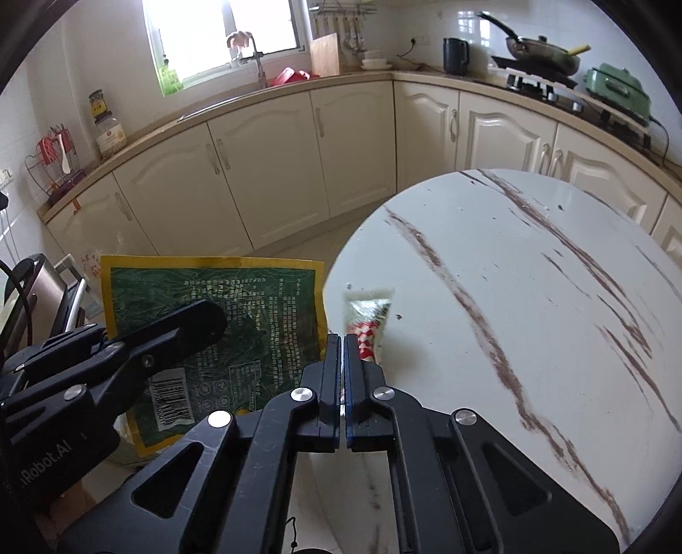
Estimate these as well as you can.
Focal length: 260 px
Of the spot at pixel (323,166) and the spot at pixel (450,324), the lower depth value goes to the spot at pixel (450,324).
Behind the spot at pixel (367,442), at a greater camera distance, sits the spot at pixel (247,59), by 101 centimetres.
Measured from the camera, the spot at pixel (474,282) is 19 centimetres away.
